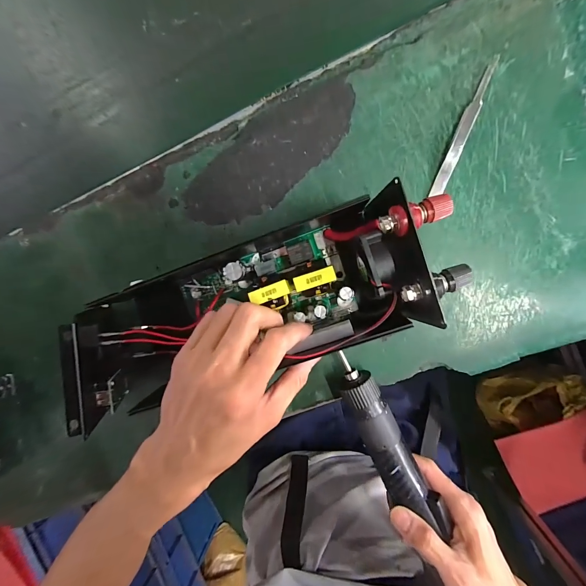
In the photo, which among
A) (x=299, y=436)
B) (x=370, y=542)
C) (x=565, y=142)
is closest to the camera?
(x=565, y=142)

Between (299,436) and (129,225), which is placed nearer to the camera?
(129,225)

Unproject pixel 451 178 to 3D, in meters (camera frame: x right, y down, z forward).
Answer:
(0.137, -0.098, 0.248)

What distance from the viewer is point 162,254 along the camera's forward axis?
284mm

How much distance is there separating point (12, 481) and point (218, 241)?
1.222 feet

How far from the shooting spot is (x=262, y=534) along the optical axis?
1.224ft

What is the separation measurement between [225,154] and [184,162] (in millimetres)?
40

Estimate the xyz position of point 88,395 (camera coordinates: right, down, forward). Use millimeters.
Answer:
(-163, 82, 230)

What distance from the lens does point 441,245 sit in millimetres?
256

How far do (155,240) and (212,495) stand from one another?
1066mm

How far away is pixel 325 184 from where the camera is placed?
0.857 feet

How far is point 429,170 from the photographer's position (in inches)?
9.83

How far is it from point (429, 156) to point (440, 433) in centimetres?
36.4

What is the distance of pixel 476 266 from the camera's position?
0.252 m

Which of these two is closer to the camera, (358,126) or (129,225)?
(358,126)

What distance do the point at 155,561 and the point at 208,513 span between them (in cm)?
27.5

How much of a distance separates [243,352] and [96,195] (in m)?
0.237

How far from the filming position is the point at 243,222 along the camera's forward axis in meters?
0.274

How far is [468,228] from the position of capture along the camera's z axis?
251 millimetres

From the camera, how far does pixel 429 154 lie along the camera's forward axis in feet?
0.816

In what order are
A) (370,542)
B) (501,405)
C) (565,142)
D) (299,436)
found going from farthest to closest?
(501,405)
(299,436)
(370,542)
(565,142)

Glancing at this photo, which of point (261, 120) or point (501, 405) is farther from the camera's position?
point (501, 405)

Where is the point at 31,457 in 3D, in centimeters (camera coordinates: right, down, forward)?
(-30.3, 19.1, 33.4)
